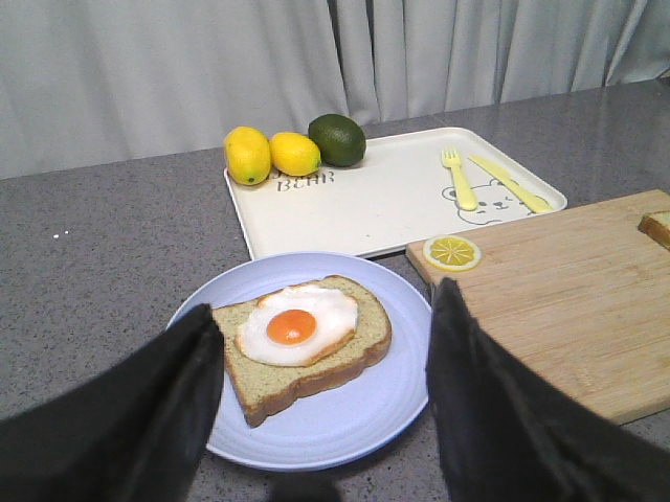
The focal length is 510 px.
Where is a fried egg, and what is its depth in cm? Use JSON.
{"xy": [296, 324], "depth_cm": 41.6}
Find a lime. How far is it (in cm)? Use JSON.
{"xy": [338, 136], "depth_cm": 68.5}
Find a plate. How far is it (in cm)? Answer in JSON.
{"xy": [331, 428], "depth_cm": 37.6}
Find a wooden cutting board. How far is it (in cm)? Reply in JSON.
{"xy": [568, 287], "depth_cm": 47.5}
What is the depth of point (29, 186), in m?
0.70
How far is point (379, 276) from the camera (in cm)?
48.2
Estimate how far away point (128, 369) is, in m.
0.08
